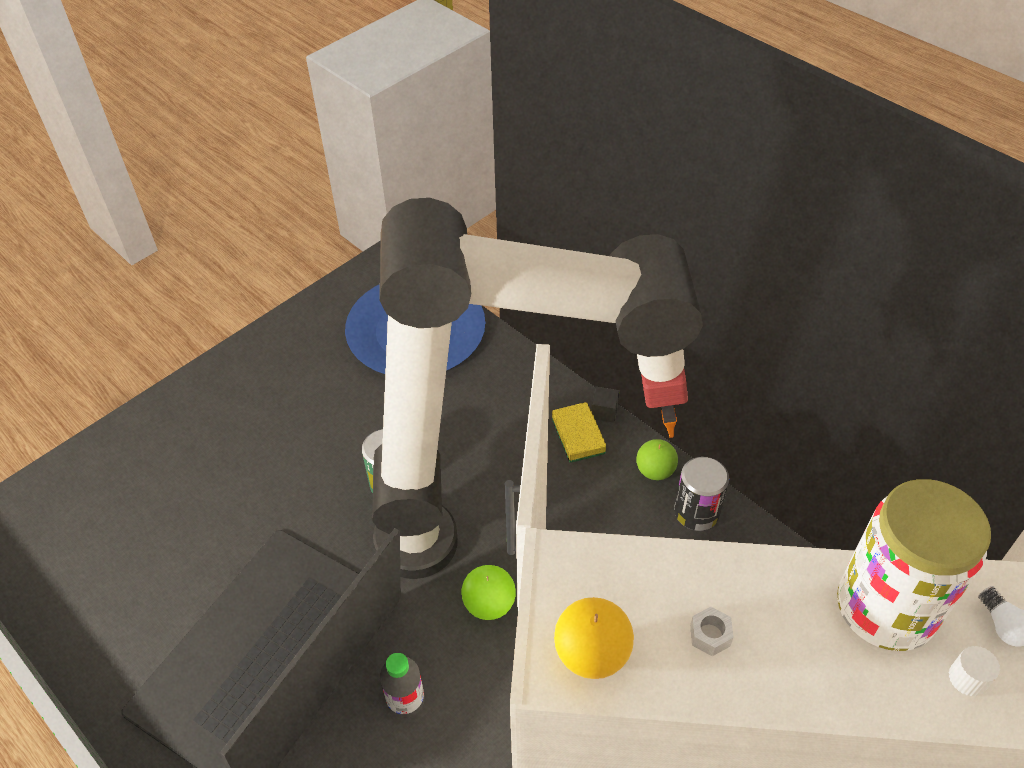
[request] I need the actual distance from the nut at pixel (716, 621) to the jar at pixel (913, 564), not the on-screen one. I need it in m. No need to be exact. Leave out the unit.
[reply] 0.2
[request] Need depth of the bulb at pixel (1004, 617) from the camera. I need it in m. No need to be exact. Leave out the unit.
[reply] 0.8
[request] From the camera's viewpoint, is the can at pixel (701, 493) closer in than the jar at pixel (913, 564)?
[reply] no
